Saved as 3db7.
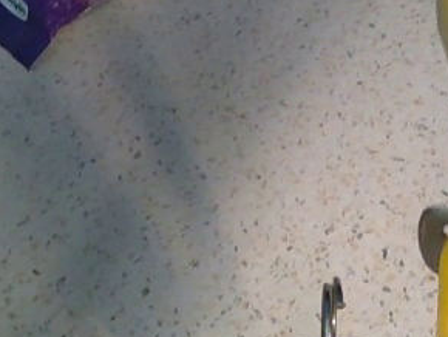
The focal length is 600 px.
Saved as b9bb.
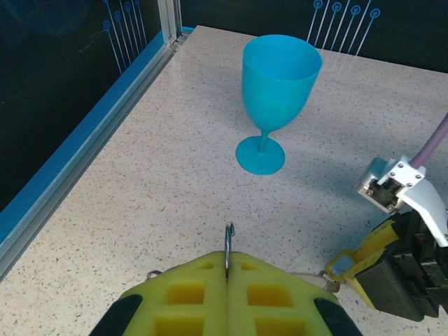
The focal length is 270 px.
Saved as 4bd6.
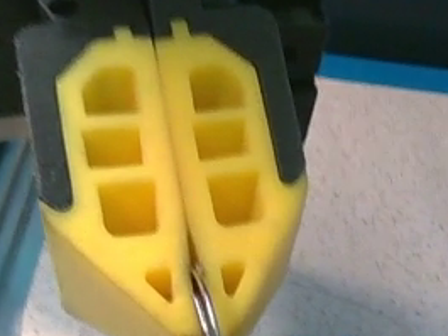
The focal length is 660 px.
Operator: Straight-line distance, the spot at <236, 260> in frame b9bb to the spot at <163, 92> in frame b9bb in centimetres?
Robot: 46.1
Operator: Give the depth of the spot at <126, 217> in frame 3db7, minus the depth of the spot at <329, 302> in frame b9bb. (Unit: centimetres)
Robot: 23.0
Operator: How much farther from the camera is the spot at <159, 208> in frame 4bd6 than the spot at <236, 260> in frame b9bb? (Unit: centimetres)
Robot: 4.0
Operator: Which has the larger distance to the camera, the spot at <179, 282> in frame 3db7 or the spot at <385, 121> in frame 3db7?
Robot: spot at <385, 121> in frame 3db7
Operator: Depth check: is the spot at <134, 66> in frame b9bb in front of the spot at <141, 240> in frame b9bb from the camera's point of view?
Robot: no
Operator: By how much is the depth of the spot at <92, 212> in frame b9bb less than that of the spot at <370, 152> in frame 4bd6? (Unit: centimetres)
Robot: 23.4
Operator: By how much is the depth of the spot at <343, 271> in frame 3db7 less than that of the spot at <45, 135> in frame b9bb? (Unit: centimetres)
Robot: 12.4
